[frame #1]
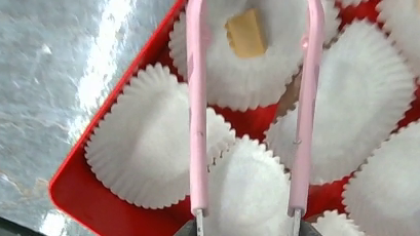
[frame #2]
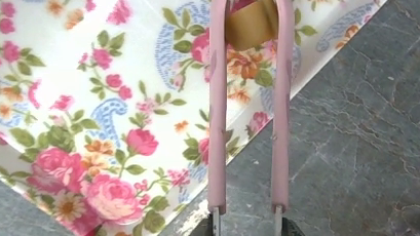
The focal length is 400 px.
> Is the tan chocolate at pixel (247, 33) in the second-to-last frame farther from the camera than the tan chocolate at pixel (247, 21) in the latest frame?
Yes.
